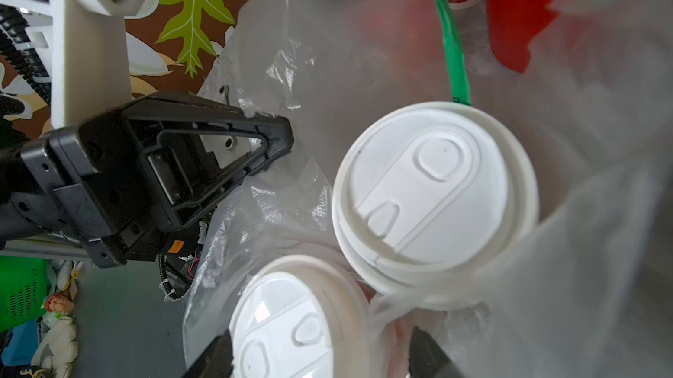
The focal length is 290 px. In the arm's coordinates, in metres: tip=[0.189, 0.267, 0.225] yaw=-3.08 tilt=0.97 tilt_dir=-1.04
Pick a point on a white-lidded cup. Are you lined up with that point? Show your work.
White-lidded cup: pixel (437, 198)
Spot straight below the gripper: (370, 340)
Offset right in the image ≈ 0.038 m
Offset up in the image ≈ 0.052 m
Image right, in the arm's axes = (cos(yaw), sin(yaw)) = (cos(-3.08), sin(-3.08)) = (-0.998, -0.062)
Image up, in the arm's axes = (-sin(yaw), cos(yaw)) = (0.062, -0.998)
Move = offset right · image right + offset up · image up = 0.038 · (-0.998, -0.062) + 0.052 · (0.062, -0.998) = (-0.035, -0.054) m
Goal = tip + move = (0.189, 0.267) + (-0.035, -0.054) = (0.154, 0.213) m
Length of the move = √((-0.035)² + (-0.054)²) = 0.064 m
Lined up (within 0.02 m)? 0.064 ≥ 0.02, so no
